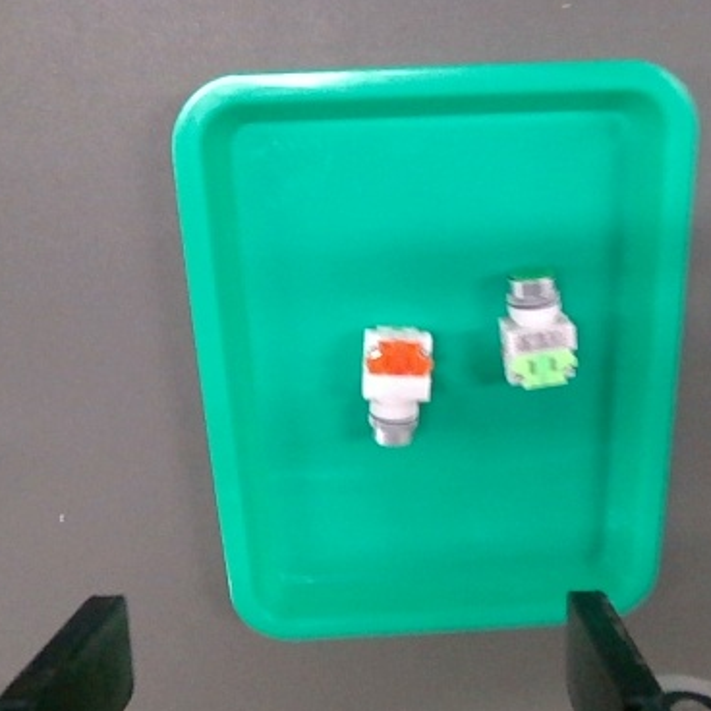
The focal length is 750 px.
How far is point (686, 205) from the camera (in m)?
0.388
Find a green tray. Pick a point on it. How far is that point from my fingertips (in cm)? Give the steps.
Where the fingertips would meet: at (351, 643), depth ≈ 16.4 cm
Green tray: at (350, 201), depth ≈ 40.7 cm
Ahead = object depth - fingertip depth = 40.7 - 16.4 = 24.3 cm
Right of the fingertips ≈ -1.5 cm
Down from the fingertips ≈ -14.8 cm
Total distance = √(ahead² + right² + down²) = √(24.3² + (-1.5)² + (-14.8)²) = 28.5 cm
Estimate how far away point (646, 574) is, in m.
0.462
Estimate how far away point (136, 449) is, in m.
0.448
